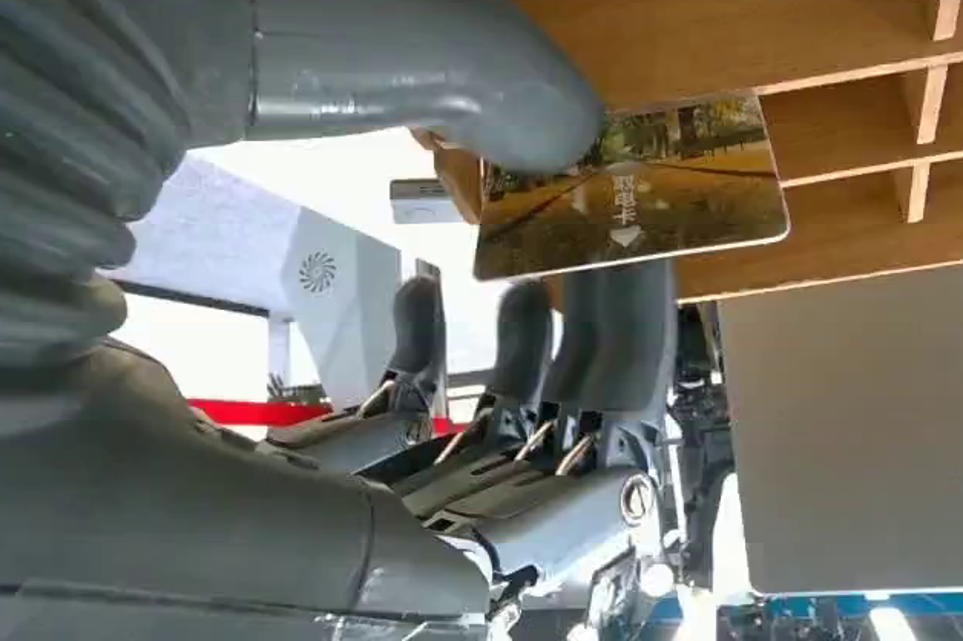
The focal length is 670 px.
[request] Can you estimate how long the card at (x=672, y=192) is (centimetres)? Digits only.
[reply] 5.5
